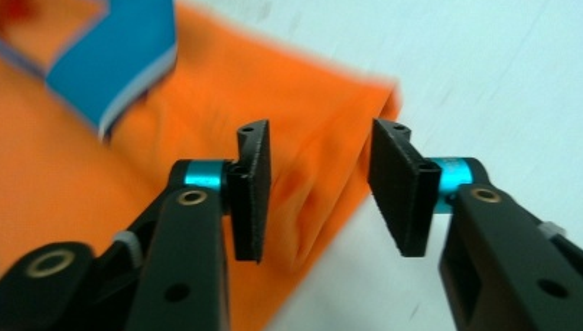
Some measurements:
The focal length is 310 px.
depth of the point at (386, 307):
128 mm.
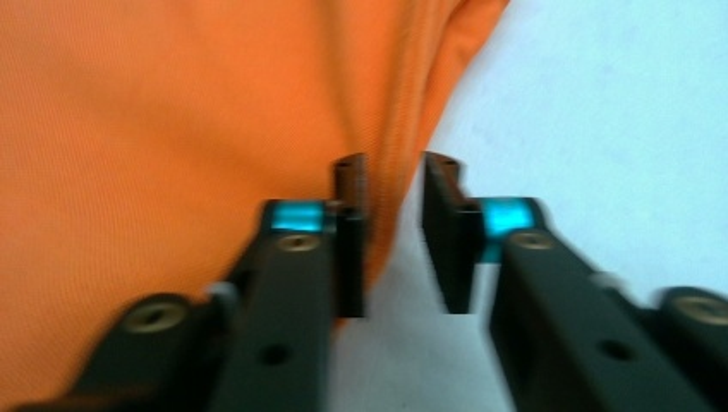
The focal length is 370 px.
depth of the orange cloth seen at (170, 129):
134 mm.
